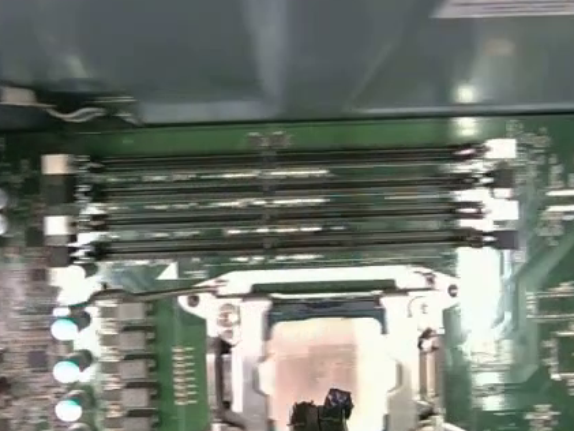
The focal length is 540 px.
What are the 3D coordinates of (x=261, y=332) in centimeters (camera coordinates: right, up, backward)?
(-0.9, -4.1, -19.2)

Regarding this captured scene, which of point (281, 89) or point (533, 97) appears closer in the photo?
point (281, 89)

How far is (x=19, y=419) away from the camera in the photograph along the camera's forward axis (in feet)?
0.652

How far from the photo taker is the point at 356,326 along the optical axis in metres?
0.191

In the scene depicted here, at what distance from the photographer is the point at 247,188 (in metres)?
0.197

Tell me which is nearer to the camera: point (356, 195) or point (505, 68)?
point (505, 68)

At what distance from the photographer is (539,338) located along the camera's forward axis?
0.659ft

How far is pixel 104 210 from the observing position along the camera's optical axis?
0.194 m

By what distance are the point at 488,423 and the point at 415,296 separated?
5.8 cm

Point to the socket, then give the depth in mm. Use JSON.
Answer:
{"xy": [233, 344], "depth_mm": 195}

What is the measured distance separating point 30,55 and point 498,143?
14.4 centimetres

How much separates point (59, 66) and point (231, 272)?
95 millimetres

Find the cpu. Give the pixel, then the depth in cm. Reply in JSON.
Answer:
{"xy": [306, 359], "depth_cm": 19.1}

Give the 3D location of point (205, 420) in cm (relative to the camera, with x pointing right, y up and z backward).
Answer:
(-3.0, -7.6, -19.9)

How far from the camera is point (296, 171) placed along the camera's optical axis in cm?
19.7

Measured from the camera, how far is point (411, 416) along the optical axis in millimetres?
193

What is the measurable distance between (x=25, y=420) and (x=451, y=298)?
16.5cm

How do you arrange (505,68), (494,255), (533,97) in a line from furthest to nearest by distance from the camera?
(494,255), (533,97), (505,68)

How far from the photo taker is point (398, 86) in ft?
0.514
